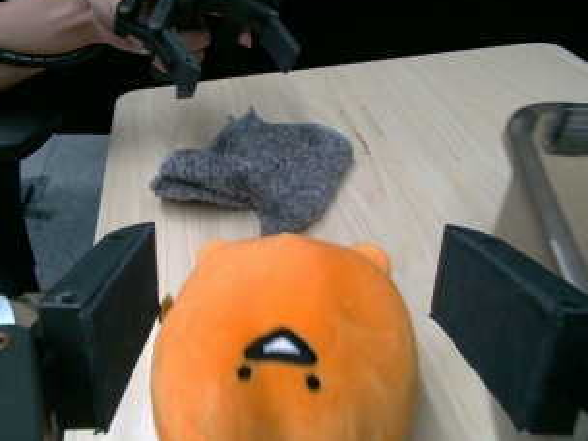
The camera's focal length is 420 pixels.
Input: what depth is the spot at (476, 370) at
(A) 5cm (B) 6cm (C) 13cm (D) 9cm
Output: D
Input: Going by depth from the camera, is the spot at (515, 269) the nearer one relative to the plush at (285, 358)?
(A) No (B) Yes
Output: B
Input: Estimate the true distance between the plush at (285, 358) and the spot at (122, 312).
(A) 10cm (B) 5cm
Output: A
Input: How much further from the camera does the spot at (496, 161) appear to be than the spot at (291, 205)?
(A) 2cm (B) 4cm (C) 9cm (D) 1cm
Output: C
